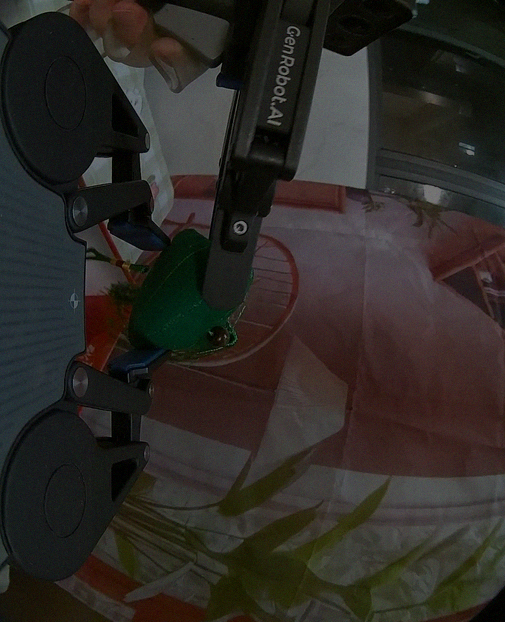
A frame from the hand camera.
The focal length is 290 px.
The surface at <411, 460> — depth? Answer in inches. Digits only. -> 13.8
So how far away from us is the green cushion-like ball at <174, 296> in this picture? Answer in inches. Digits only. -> 4.8
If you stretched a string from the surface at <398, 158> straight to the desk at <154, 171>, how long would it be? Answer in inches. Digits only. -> 42.9
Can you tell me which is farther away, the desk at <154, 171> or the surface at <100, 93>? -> desk at <154, 171>
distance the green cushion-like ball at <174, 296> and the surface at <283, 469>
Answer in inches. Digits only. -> 15.2
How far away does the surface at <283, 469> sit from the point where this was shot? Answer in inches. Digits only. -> 15.1
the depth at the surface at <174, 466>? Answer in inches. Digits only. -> 15.9
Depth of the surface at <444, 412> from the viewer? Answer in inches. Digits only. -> 15.3
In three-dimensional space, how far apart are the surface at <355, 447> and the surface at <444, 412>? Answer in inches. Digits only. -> 7.4
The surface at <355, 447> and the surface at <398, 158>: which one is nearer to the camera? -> surface at <355, 447>
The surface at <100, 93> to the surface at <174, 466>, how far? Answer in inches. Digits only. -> 18.9
